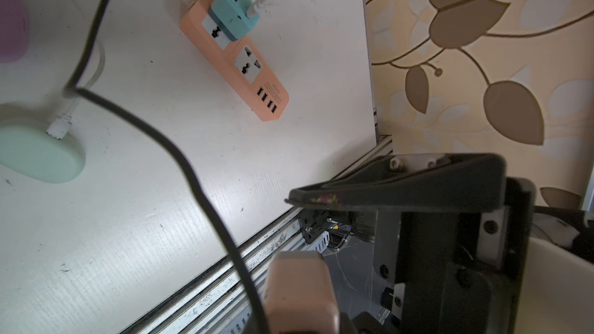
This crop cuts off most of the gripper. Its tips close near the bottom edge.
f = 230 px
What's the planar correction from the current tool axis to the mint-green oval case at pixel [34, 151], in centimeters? left by 22.1 centimeters, then up by 2.8 centimeters
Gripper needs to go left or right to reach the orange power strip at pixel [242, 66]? left
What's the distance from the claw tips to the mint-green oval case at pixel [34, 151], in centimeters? approx. 25.5 centimeters
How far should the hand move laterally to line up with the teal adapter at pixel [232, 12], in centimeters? left by 7.2 centimeters
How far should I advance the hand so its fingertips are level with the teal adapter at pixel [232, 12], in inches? approx. 9.6 inches
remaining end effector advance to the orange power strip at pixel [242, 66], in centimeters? approx. 28.1 centimeters
